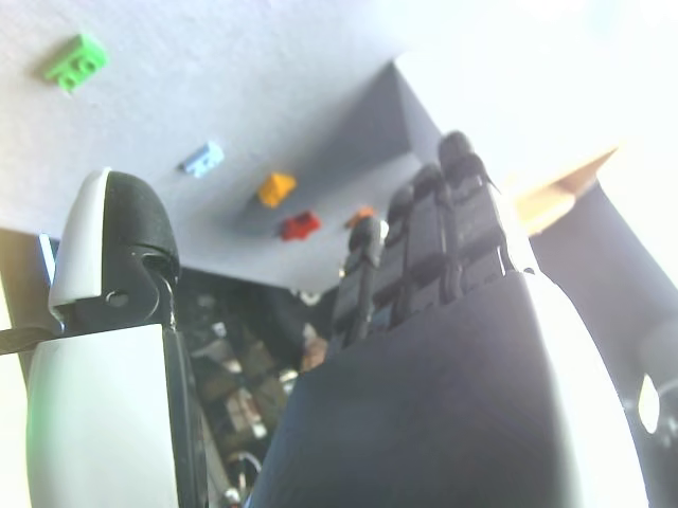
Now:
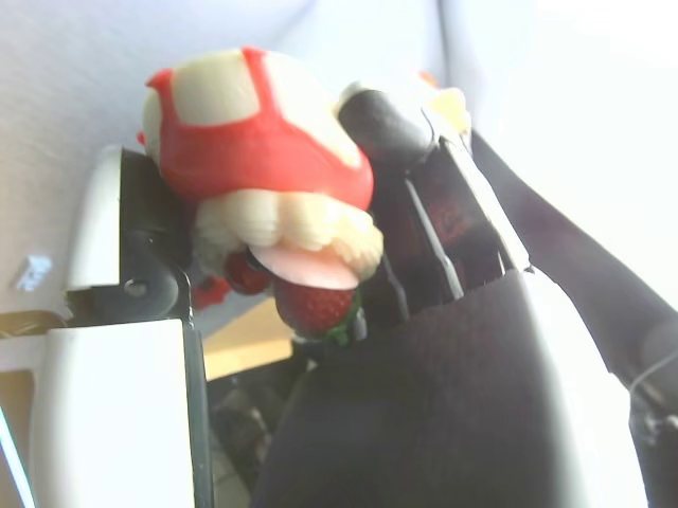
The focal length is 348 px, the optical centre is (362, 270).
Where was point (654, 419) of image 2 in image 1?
[676, 422]
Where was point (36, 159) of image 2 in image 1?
[274, 50]
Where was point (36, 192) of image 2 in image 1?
[253, 82]
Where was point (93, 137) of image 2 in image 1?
[322, 45]
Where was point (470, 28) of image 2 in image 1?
[620, 40]
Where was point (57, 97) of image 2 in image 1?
out of view
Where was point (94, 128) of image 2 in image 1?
[327, 37]
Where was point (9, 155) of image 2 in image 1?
[259, 38]
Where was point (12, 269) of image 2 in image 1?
[189, 150]
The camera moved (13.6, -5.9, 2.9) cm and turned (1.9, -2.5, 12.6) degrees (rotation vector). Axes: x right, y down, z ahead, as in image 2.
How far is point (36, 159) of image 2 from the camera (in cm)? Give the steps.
Same point in image 1: (274, 50)
Lens distortion: small
Corrected for the turn = (274, 50) rotated by (-1.9, 2.5, -12.6) degrees = (248, 90)
Parallax in x = 248 - 36 = 212 px
Pixels from centre = 248 - 362 = -114 px
Depth = (focal length × move right - pixels from centre × move ahead) / parallax = (348 × 13.6 - (-114) × 2.9) / 212 = (4732.8 - (-330.6)) / 212 = 5063.4 / 212 = 23.9 cm
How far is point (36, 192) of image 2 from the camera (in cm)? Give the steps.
Same point in image 1: (253, 82)
Lens distortion: small
Corrected for the turn = (253, 82) rotated by (-1.9, 2.5, -12.6) degrees = (235, 125)
Parallax in x = 235 - 36 = 199 px
Pixels from centre = 235 - 362 = -127 px
Depth = (focal length × move right - pixels from centre × move ahead) / parallax = (348 × 13.6 - (-127) × 2.9) / 199 = (4732.8 - (-368.3)) / 199 = 5101.1 / 199 = 25.6 cm
